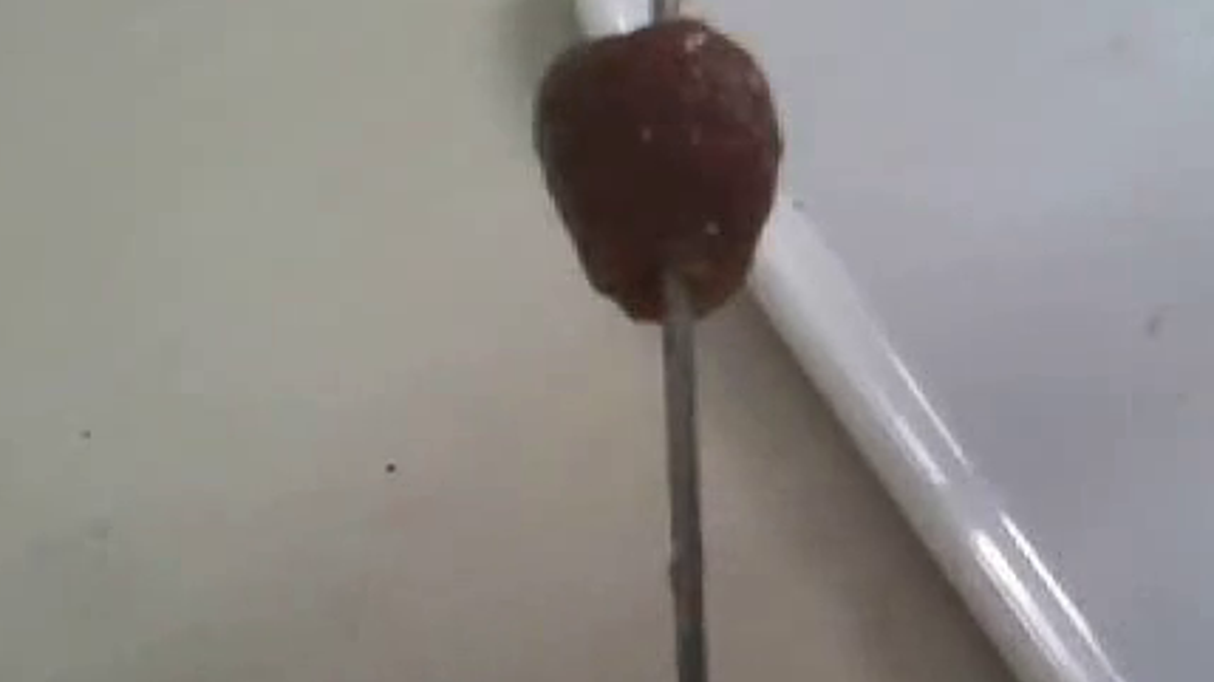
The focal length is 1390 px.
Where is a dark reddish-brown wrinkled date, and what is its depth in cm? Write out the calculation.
Pixel: (657, 125)
Edges: (631, 33), (704, 313)
Apparent size = √((704 - 631)² + (313 - 33)²) = 289 px
Physical size ≈ 2.3 cm
Distance = focal length × physical size / apparent size = 1390 × 2.3 / 289 = 11.1 cm
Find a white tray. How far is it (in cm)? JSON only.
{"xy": [1136, 117], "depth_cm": 28.0}
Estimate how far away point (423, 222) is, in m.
0.267
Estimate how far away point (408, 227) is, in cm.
26.6
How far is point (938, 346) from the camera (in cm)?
26.4
